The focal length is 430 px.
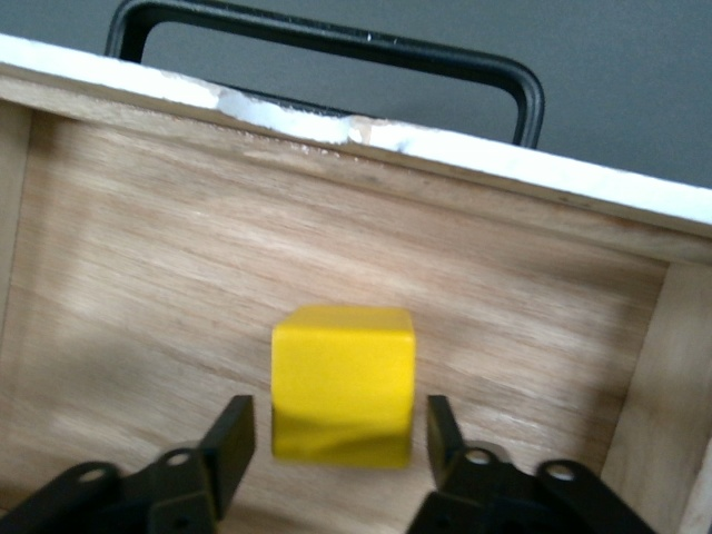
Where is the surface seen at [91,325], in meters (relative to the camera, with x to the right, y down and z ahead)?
(-0.133, 0.028, 0.212)

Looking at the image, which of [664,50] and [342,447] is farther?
[664,50]

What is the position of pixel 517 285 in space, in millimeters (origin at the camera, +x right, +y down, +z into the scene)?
(69, 7, 186)

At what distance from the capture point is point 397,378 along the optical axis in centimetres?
14.0

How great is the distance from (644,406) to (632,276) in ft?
0.175

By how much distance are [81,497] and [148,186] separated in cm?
14.1

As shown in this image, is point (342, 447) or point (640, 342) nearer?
point (342, 447)

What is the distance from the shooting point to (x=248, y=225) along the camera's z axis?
0.196m

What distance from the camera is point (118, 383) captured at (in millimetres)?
215

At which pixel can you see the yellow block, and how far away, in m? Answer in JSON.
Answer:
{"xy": [343, 384], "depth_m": 0.142}

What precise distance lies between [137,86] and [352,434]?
128mm

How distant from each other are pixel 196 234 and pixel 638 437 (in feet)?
0.685

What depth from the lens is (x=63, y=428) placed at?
0.222 m

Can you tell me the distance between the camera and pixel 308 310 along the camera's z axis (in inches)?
7.07

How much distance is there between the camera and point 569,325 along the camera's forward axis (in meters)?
0.186

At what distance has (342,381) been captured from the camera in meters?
0.142

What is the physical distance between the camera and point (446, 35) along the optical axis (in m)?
0.276

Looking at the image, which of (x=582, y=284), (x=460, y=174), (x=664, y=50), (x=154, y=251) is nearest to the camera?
(x=460, y=174)
